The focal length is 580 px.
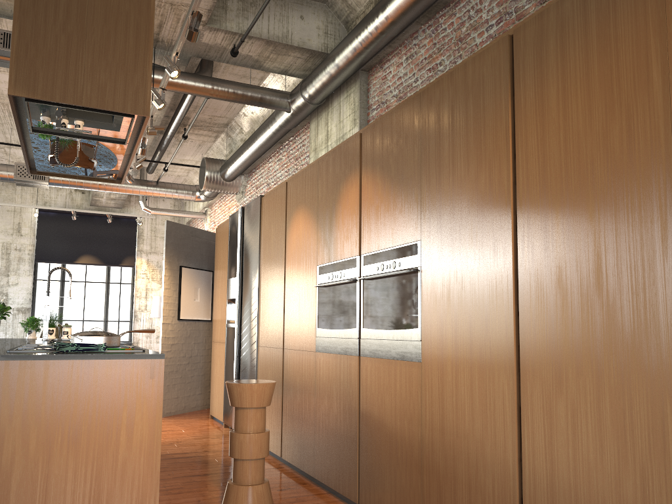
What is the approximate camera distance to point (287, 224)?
20.4ft

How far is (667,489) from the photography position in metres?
2.18

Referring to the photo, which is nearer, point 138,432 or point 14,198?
point 138,432

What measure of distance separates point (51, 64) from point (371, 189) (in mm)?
2363

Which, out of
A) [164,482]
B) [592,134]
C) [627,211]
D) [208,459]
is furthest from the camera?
[208,459]

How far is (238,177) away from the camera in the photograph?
11195 millimetres

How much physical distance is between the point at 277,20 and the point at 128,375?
5.09 meters

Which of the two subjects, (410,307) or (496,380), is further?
(410,307)

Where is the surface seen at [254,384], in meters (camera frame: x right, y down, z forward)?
(-0.64, 0.88, 4.53)

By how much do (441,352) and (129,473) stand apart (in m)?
1.86

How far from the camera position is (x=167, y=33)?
6.49 metres

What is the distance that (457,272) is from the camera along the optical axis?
11.3ft

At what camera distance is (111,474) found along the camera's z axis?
2.81m

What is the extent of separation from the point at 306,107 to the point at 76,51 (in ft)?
15.0

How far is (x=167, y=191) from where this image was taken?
1245cm

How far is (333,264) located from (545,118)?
256 centimetres

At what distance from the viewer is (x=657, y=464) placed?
223 cm

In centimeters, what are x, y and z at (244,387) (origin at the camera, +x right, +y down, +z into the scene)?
(-71, 91, 453)

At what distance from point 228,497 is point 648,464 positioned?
10.5 ft

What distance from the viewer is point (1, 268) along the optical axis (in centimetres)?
1475

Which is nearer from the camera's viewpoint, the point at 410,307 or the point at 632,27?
the point at 632,27

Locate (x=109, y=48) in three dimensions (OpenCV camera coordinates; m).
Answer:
(-1.18, -1.16, 3.04)

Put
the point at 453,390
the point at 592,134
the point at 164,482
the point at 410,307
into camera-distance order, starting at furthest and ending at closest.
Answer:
the point at 164,482 → the point at 410,307 → the point at 453,390 → the point at 592,134
